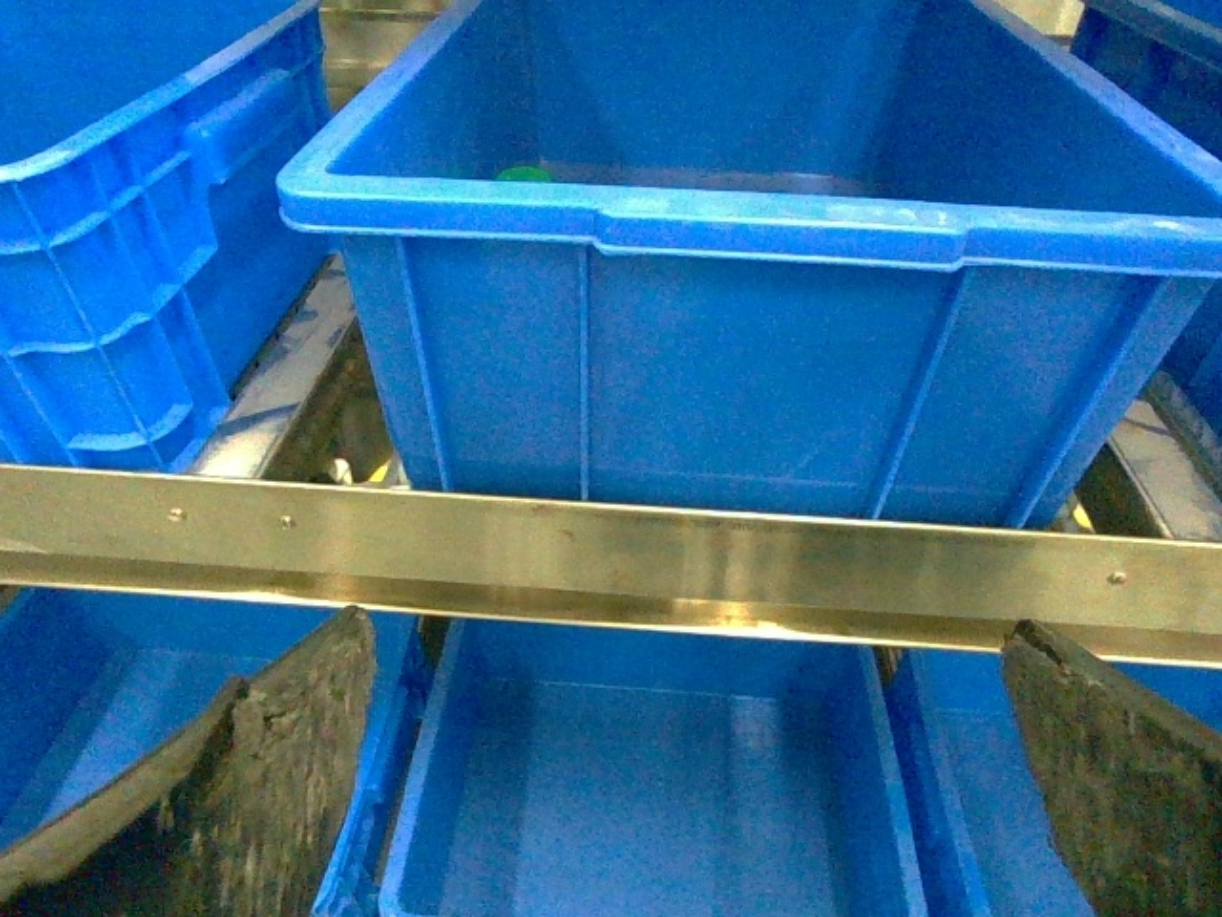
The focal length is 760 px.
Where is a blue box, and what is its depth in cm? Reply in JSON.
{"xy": [600, 772], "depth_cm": 83.8}
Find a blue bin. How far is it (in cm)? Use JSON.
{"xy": [155, 115], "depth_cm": 34.6}
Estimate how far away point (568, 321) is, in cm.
30.3
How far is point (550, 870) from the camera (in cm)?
75.3
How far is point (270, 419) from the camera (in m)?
0.40
